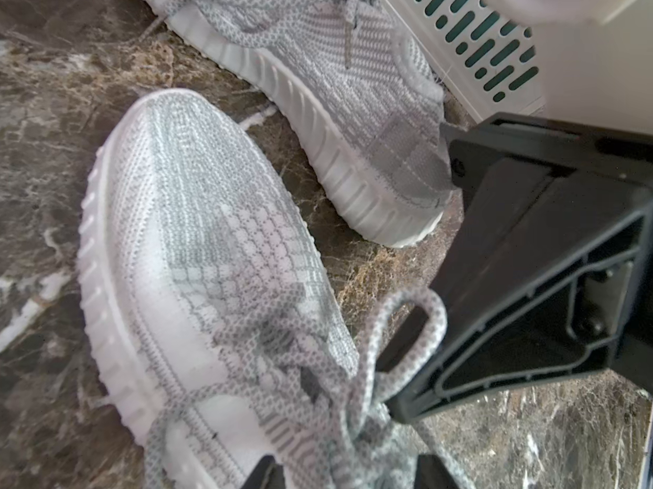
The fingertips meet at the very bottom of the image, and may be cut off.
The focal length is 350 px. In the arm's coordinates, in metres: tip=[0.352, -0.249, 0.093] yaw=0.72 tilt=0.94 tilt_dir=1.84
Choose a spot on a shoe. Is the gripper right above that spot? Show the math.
Shoe: pixel (171, 338)
Going straight down, the gripper lands at: (261, 446)
Offset right in the picture ≈ -0.046 m
Offset up in the picture ≈ 0.037 m
Picture right, in the arm's axes = (cos(yaw), sin(yaw)) = (cos(0.72), sin(0.72)) = (0.752, 0.659)
Picture up, in the arm's axes = (-sin(yaw), cos(yaw)) = (-0.659, 0.752)
Move = offset right * picture right + offset up * picture up = -0.046 * (0.752, 0.659) + 0.037 * (-0.659, 0.752) = (-0.059, -0.002) m
Target = tip + move = (0.352, -0.249) + (-0.059, -0.002) = (0.293, -0.251) m
Length of the move = sqrt((-0.059)^2 + (-0.002)^2) = 0.059 m
Lined up (within 0.02 m)? 0.059 >= 0.02, so no
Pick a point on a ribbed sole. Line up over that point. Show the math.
Ribbed sole: pixel (395, 225)
Going straight down, the gripper lands at: (261, 446)
Offset right in the picture ≈ 0.054 m
Offset up in the picture ≈ 0.103 m
Picture right, in the arm's axes = (cos(yaw), sin(yaw)) = (cos(0.72), sin(0.72)) = (0.752, 0.659)
Picture up, in the arm's axes = (-sin(yaw), cos(yaw)) = (-0.659, 0.752)
Move = offset right * picture right + offset up * picture up = 0.054 * (0.752, 0.659) + 0.103 * (-0.659, 0.752) = (-0.027, 0.113) m
Target = tip + move = (0.352, -0.249) + (-0.027, 0.113) = (0.325, -0.136) m
Length of the move = sqrt((-0.027)^2 + 0.113^2) = 0.116 m
Lined up before moving (within 0.02 m)? 0.116 >= 0.02, so no
